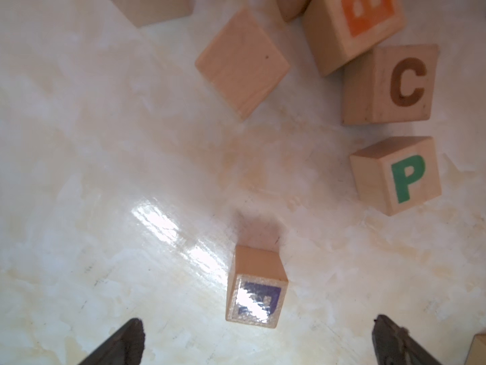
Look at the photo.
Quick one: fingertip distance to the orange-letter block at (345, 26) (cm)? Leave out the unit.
12.3

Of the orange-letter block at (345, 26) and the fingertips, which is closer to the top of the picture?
the orange-letter block at (345, 26)

